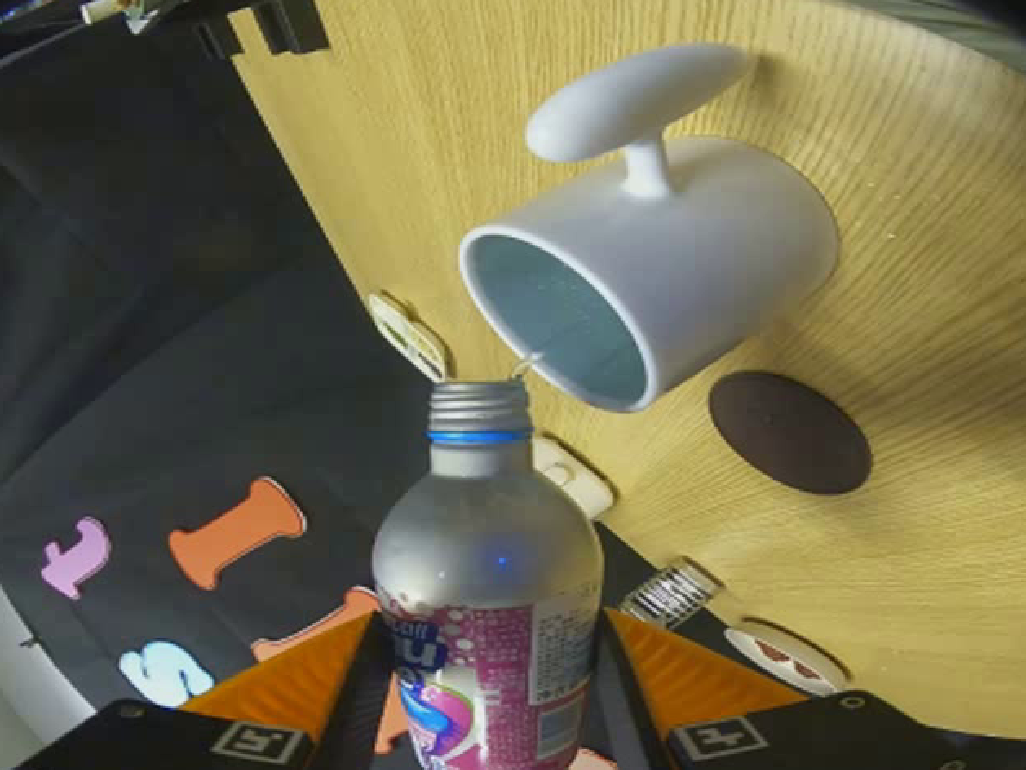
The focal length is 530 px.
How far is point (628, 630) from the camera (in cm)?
12.6
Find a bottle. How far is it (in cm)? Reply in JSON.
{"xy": [485, 542], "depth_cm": 11.6}
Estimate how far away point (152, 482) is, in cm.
77.0
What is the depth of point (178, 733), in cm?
7.0
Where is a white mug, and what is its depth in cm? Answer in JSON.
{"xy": [674, 232], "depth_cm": 9.2}
